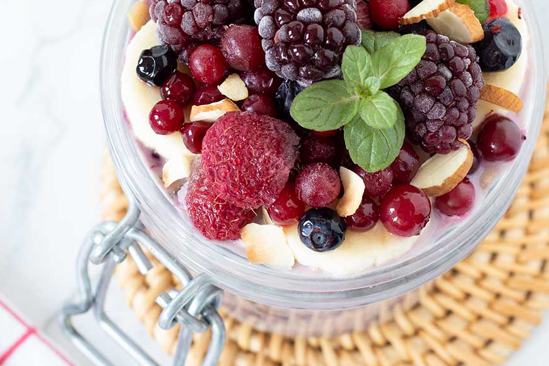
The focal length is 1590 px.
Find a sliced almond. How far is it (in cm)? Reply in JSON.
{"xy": [443, 171], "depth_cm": 31.6}
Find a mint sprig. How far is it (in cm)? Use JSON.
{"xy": [364, 98], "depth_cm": 30.3}
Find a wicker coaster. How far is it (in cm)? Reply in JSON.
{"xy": [415, 335], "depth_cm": 38.6}
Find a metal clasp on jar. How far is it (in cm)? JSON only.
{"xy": [171, 303], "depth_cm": 33.1}
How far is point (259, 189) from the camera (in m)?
0.30
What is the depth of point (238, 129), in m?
0.30
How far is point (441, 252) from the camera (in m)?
0.33
